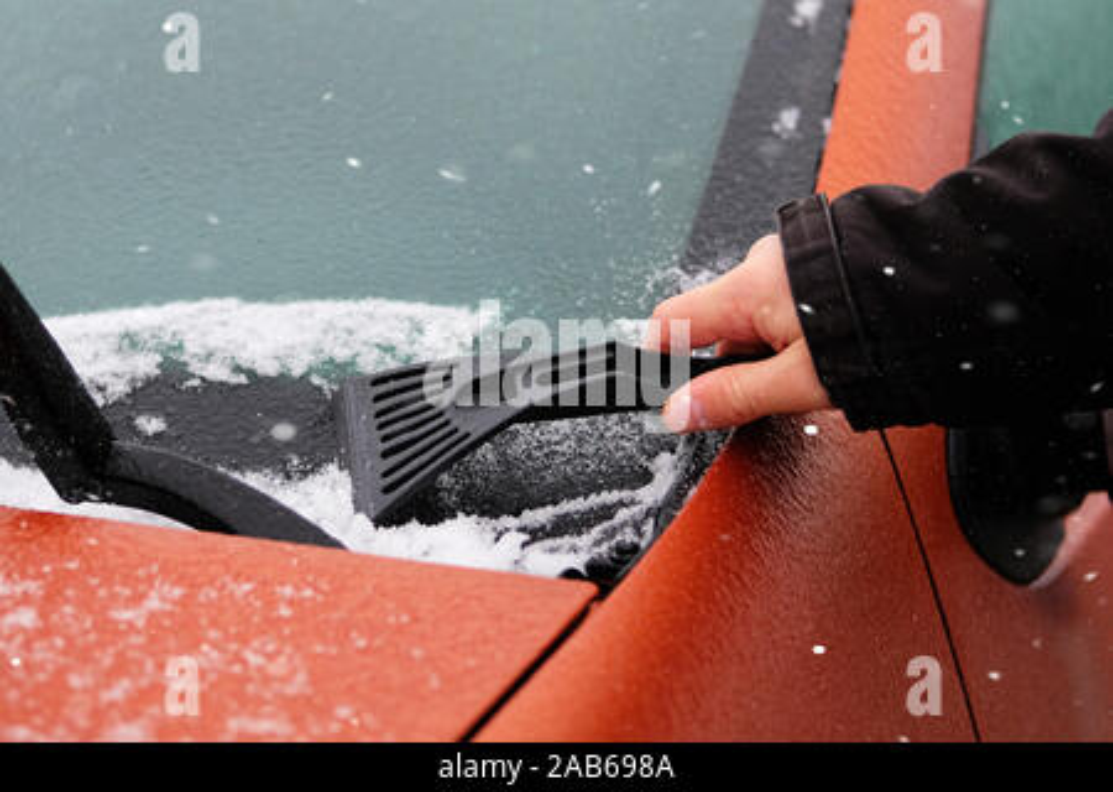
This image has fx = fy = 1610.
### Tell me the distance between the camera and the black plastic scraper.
Roughly 69.6 centimeters.

